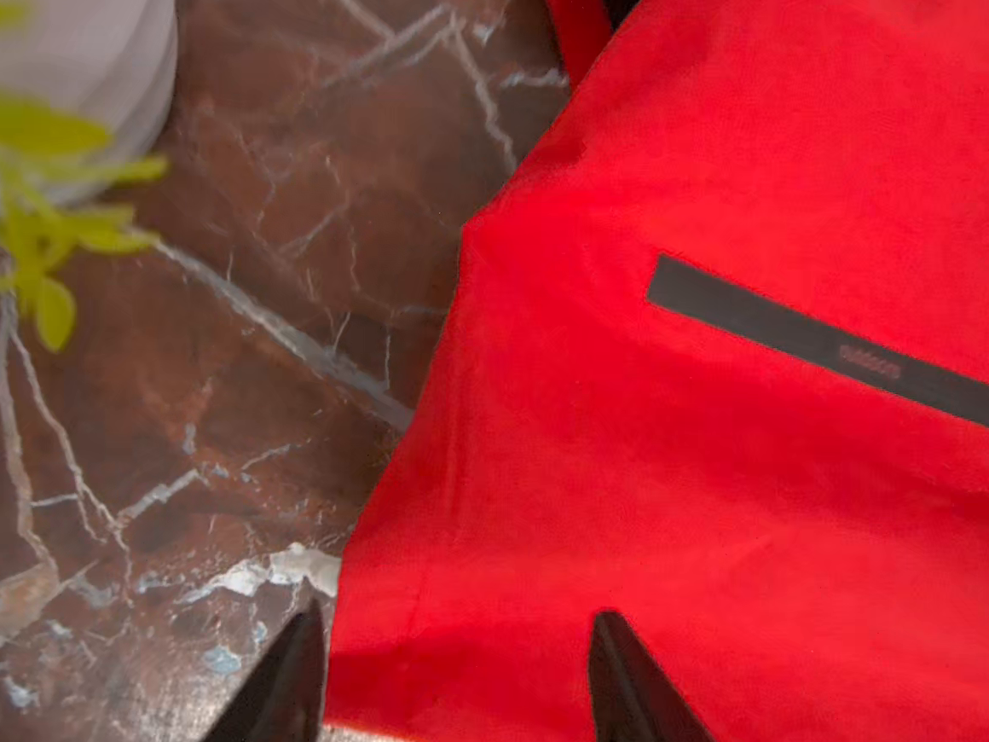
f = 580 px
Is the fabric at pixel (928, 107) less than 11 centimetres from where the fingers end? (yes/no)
No.
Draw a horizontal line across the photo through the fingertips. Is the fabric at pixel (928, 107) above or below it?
Above.
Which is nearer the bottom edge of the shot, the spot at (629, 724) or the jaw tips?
The spot at (629, 724).
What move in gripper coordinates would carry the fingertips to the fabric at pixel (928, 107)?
Right 13.9 centimetres, up 6.4 centimetres, forward 11.2 centimetres.
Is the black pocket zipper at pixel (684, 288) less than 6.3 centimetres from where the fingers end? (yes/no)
No.
